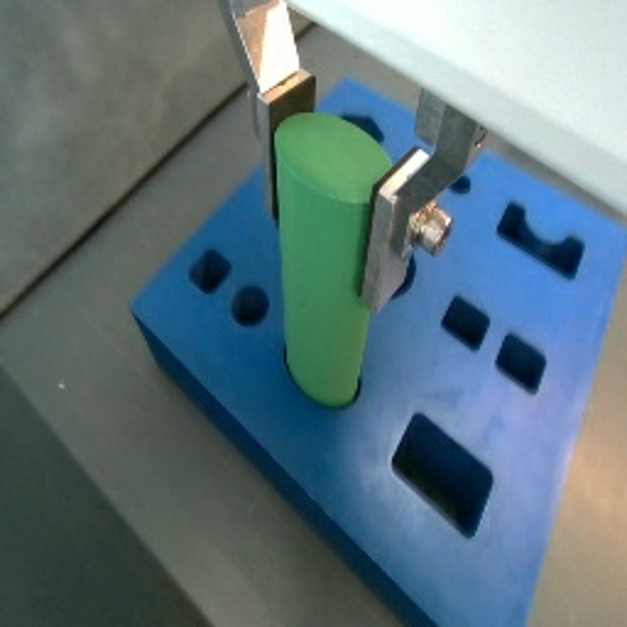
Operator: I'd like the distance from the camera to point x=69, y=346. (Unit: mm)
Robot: Maybe 275 millimetres.
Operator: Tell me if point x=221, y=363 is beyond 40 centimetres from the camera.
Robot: Nope
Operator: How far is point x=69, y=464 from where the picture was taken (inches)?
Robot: Depth: 9.2 inches.
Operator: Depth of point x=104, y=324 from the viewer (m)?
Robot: The camera is 0.282 metres from point x=104, y=324.
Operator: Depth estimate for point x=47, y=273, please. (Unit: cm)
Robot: I'd say 30.6 centimetres.
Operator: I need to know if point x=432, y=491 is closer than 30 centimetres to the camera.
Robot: Yep
